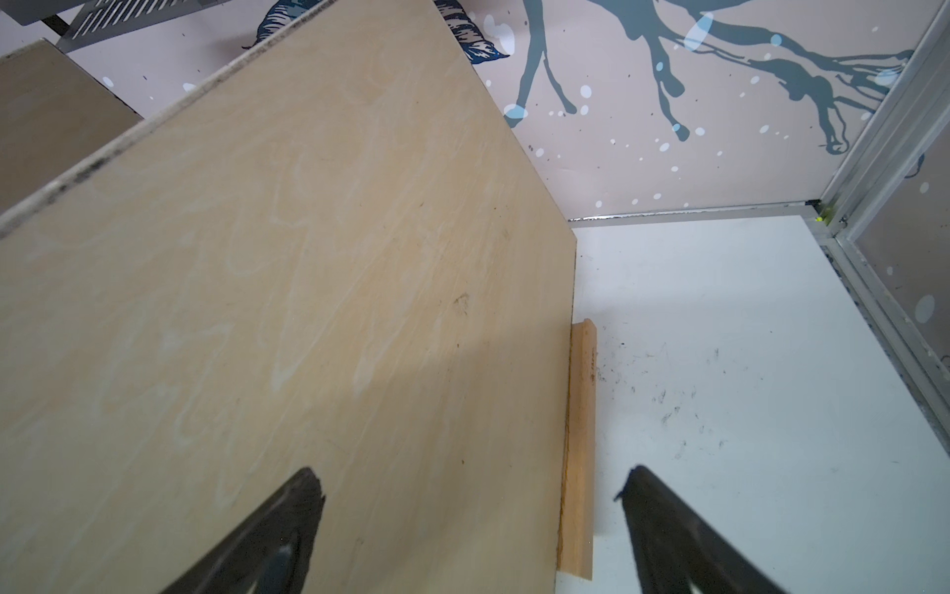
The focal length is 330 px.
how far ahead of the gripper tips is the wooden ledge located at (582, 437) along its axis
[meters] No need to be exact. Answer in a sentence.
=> Projected onto the approach axis, the distance from the fingertips to the wooden ledge located at (582, 437) comes to 0.13 m.
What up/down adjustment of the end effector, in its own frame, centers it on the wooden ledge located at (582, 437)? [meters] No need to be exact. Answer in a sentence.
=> The up/down offset of the wooden ledge located at (582, 437) from the tool axis, in the tool frame, is 0.13 m down.
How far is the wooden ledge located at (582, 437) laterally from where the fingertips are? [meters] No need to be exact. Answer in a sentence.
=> Taken left-right from the claw, the wooden ledge located at (582, 437) is located 0.09 m right.
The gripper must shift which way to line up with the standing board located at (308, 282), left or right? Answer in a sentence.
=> To center on the standing board located at (308, 282), the arm must translate left.
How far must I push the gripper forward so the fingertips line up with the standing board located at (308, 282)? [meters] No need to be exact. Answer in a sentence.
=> The forward offset of the standing board located at (308, 282) from the gripper's fingertips along the tool axis is 0.06 m.
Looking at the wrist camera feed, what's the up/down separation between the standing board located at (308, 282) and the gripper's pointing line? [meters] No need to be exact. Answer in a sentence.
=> Viewed through the wrist-mounted camera, the standing board located at (308, 282) is displaced vertically from the gripper's boresight by 0.03 m up.
